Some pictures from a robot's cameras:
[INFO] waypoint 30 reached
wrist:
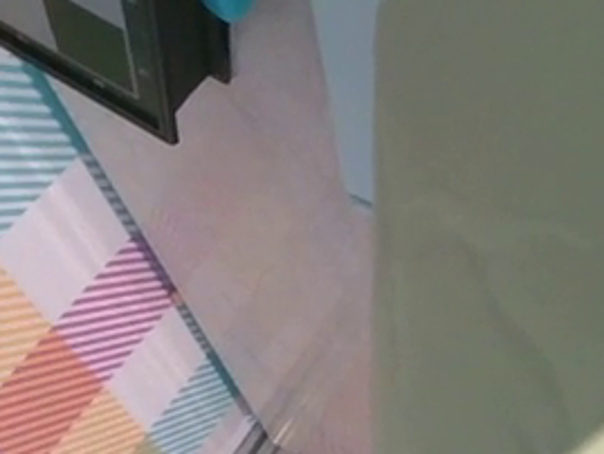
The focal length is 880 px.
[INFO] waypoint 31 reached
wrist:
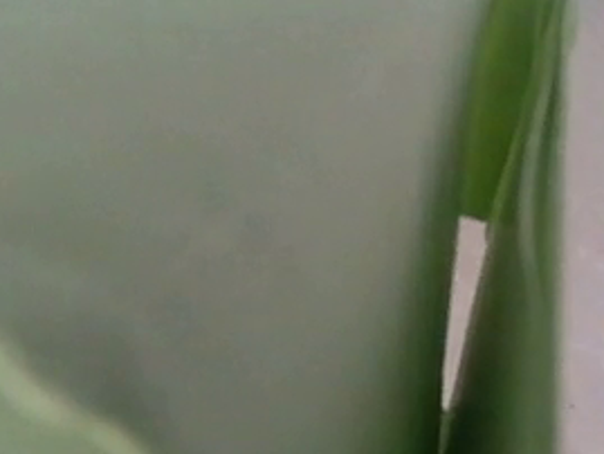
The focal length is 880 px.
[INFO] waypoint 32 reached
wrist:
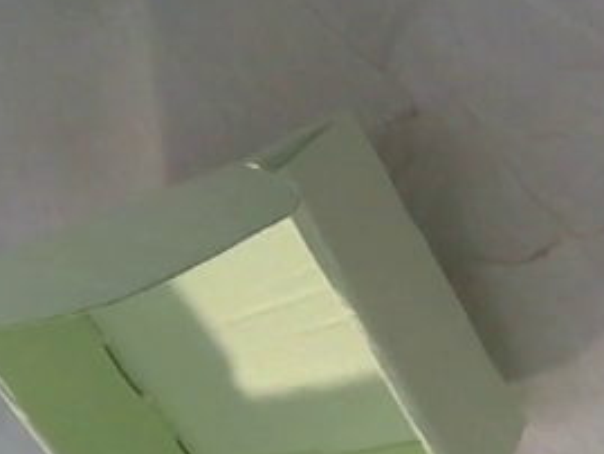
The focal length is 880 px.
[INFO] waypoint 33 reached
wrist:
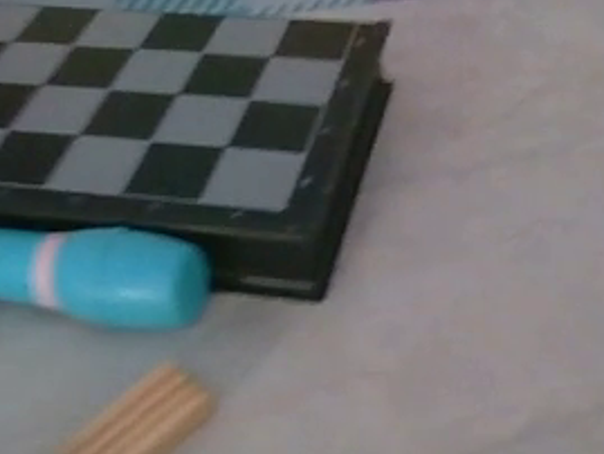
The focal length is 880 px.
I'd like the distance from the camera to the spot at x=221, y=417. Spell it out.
Thirty-seven centimetres
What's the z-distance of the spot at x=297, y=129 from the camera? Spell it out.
Forty-five centimetres
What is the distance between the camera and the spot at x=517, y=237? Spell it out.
Forty-three centimetres
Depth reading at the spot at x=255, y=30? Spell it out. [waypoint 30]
Thirty-seven centimetres
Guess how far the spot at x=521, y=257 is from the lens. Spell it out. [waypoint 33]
Forty-two centimetres
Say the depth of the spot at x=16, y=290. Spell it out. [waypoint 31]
Eleven centimetres
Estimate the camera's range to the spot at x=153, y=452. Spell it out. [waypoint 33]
Thirty-five centimetres
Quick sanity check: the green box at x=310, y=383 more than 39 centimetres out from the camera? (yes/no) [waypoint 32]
No
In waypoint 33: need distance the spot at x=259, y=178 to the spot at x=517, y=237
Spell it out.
Thirteen centimetres
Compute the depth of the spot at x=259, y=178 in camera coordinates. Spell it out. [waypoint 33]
Forty-two centimetres
